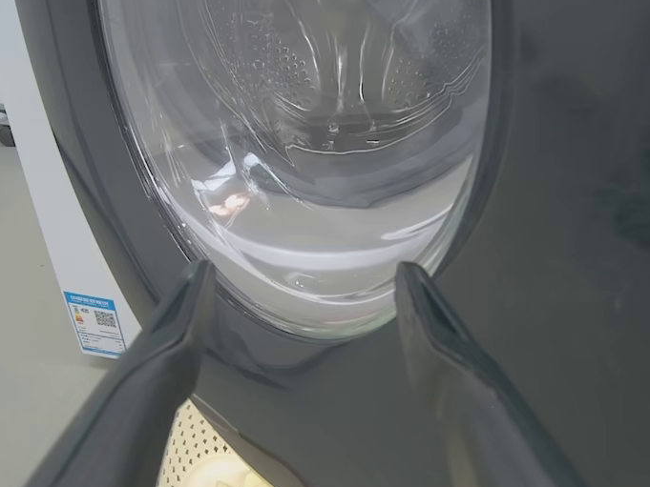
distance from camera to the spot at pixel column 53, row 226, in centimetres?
48.1

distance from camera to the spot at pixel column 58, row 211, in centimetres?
46.5

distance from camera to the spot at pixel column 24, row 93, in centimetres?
38.5

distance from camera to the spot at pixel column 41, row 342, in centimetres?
65.3

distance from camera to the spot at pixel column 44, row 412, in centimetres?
57.1

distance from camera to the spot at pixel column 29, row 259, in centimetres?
78.6

